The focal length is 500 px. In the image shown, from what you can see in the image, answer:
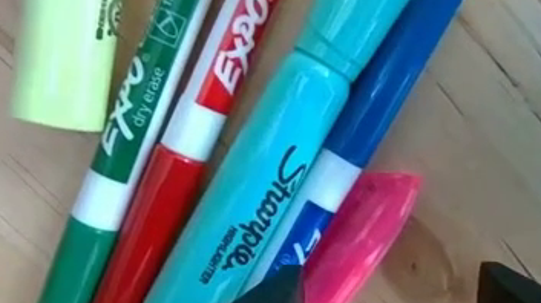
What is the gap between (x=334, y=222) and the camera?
112mm

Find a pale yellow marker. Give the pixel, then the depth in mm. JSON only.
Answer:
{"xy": [72, 22], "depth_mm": 109}

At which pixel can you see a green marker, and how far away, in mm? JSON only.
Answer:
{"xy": [103, 205], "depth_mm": 115}

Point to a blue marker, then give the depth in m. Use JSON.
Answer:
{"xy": [379, 98], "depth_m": 0.105}

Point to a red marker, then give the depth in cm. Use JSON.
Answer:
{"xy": [180, 182], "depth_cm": 11.3}

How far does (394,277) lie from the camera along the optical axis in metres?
0.118

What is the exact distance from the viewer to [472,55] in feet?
0.374

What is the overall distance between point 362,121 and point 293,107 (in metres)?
0.015

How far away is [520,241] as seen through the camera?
4.55 inches

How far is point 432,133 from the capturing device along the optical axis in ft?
0.380

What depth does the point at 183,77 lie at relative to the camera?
11.6cm

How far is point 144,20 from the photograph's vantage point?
4.67 inches

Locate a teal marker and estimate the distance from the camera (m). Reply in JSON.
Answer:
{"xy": [272, 198], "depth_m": 0.104}

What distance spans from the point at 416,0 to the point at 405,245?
5.6 centimetres

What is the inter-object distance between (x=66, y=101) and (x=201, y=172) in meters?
0.030

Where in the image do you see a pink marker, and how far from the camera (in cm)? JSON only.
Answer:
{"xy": [359, 259], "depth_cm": 11.0}

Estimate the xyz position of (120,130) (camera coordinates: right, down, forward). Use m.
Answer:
(-0.031, -0.004, 0.113)

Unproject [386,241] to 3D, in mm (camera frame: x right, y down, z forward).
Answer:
(27, 21, 111)

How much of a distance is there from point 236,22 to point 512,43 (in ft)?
0.209

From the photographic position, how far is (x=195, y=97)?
4.38 inches
